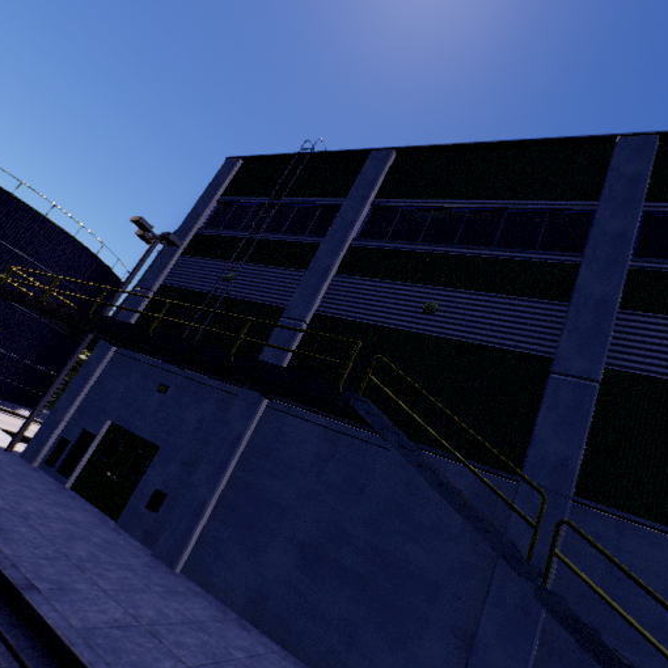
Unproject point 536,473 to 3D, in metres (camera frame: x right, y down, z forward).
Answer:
(4.06, 2.80, 8.02)

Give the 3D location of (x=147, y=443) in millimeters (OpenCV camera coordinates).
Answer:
(-5928, 3532, 13655)

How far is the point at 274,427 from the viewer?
38.1 feet

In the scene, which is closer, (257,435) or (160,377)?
(257,435)

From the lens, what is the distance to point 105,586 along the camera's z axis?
8023 mm

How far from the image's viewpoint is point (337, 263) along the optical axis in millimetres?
13788

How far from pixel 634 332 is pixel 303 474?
27.5 feet

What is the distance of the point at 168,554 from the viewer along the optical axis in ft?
35.2

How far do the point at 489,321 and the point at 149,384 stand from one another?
1135 centimetres

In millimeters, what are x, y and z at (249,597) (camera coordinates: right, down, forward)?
(-1919, 6071, 9459)

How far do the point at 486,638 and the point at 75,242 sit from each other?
35.6 m

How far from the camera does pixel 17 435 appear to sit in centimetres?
1553

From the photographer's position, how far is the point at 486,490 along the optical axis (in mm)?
8446

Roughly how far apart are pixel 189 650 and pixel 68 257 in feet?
106

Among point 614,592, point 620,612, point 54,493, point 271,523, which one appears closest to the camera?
point 620,612

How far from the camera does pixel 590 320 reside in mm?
9140

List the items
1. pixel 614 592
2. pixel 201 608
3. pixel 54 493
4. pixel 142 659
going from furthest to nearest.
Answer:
pixel 54 493 → pixel 201 608 → pixel 614 592 → pixel 142 659

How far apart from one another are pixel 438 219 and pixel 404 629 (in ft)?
35.9

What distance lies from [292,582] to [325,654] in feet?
5.13

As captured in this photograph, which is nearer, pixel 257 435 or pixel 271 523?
pixel 271 523

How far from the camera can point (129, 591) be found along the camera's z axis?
823cm

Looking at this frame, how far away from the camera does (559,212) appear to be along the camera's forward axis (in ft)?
37.2

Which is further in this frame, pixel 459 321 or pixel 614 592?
pixel 459 321
